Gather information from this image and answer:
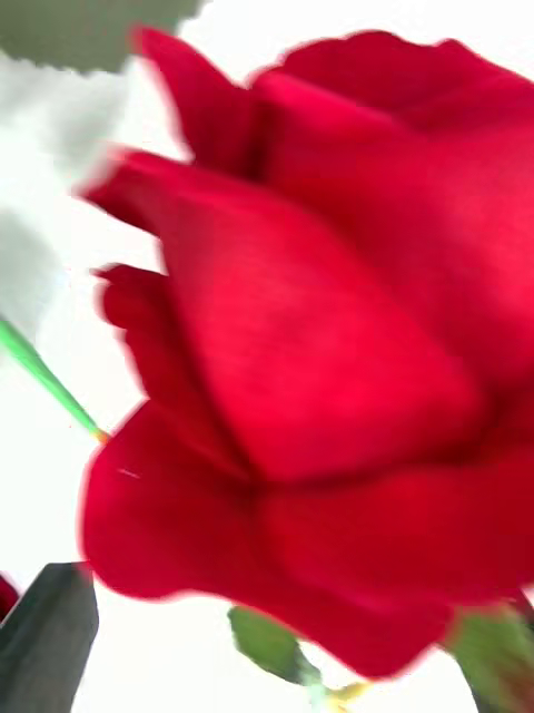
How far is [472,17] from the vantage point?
0.234 feet

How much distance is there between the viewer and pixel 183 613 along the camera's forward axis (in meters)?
0.147

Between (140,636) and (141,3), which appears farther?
(140,636)

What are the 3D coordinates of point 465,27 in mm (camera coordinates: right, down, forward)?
(34, -55, 72)

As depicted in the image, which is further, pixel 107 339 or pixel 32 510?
pixel 32 510

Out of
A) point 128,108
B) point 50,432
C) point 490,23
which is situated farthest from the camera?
point 50,432

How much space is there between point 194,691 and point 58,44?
0.205 m

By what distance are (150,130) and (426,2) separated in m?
0.056

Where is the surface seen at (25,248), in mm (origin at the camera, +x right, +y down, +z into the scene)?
(-60, -28, 111)

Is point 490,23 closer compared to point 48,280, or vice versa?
point 490,23

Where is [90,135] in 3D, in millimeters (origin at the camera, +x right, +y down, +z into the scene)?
(-38, -49, 96)

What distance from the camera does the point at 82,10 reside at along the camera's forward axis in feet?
0.286

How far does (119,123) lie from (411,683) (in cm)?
17.1

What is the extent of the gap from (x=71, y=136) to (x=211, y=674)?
0.175 metres

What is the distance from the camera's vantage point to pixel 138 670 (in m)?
0.167

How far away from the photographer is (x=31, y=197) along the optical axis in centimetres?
10.5

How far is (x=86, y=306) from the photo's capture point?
112 mm

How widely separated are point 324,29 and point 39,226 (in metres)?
0.077

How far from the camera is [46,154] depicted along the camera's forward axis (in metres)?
0.100

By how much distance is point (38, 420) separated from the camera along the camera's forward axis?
0.132m

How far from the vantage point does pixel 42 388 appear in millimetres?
127

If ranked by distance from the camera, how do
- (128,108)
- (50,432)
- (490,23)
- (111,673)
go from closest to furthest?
1. (490,23)
2. (128,108)
3. (50,432)
4. (111,673)

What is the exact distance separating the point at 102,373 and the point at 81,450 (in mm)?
30
